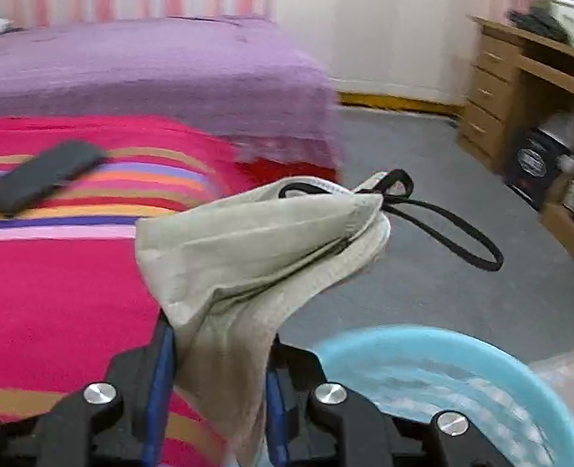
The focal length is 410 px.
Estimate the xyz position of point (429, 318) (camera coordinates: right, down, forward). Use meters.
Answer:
(0.387, 0.226, 1.034)

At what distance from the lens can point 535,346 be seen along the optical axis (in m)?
0.960

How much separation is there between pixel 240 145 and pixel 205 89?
186 mm

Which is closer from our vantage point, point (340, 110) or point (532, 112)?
point (532, 112)

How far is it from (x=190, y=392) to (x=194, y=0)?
3.023 m

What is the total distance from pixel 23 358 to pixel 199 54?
114.7 centimetres

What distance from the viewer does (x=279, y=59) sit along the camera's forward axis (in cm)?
113.7

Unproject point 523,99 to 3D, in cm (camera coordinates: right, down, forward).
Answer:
(118.7, -61.3, 167.7)

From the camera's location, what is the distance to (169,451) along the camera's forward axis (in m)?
0.207

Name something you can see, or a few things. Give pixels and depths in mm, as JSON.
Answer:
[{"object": "limp cloth pouch", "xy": [251, 266], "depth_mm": 107}, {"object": "basket", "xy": [503, 394], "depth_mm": 279}]

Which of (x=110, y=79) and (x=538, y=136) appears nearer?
(x=110, y=79)

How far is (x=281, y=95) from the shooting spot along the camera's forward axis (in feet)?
3.471

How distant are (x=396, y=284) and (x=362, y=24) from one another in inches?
70.83

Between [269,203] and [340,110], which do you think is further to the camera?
[340,110]

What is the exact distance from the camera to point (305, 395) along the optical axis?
0.085m

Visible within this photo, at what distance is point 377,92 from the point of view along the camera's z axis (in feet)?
8.205

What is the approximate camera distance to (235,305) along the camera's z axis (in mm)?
109

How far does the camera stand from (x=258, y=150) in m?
1.131
